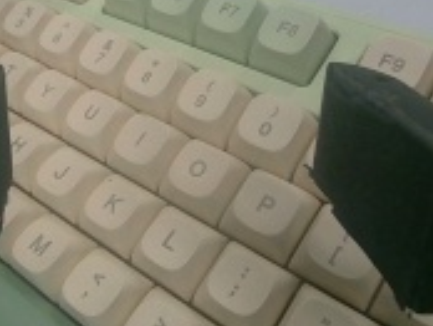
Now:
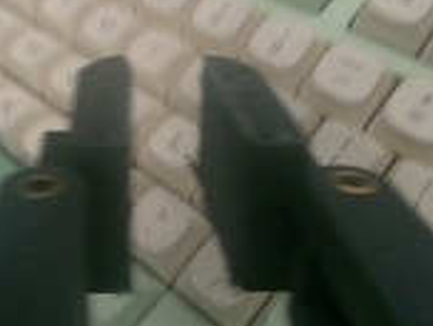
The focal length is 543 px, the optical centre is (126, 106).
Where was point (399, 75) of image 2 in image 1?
hidden
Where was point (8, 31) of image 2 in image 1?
out of view
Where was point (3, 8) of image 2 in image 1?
out of view
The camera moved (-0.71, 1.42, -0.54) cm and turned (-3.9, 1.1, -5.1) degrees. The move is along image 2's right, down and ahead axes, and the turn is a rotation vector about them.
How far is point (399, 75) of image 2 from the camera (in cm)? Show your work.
Same point in image 1: hidden, so can't triangulate
Depth ~ 13.2 cm
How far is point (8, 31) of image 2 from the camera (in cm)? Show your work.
Same point in image 1: out of view, so can't triangulate
Depth ~ 17.0 cm
